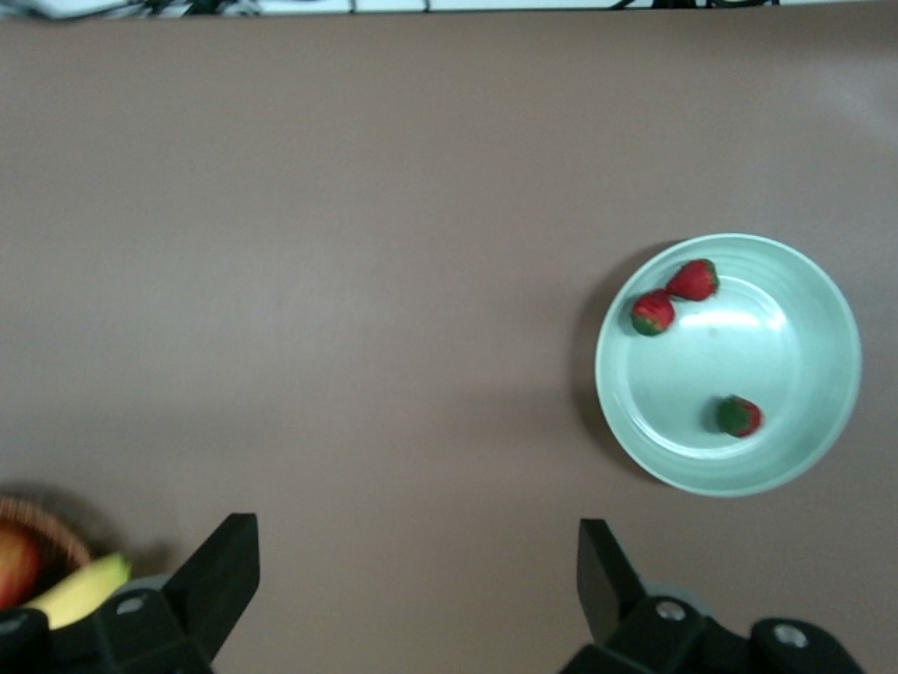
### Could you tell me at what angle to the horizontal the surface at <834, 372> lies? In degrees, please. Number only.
38

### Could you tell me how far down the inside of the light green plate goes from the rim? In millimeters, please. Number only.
23

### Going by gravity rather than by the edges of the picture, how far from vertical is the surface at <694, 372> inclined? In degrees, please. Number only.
90

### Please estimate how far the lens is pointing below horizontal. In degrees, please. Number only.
87

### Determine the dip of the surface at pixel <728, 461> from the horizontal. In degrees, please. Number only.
23

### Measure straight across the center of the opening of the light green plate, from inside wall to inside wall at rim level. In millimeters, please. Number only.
189

